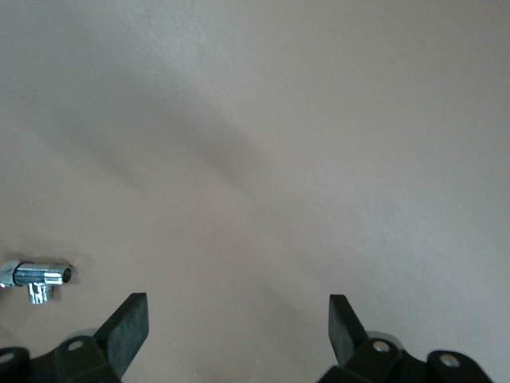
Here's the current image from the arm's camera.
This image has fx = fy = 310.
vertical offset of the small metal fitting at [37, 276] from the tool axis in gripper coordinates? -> Shift 2.6 centimetres down.
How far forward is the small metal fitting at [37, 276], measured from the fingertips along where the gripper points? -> About 12.3 centimetres.
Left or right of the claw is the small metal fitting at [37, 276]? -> Left, no doubt.
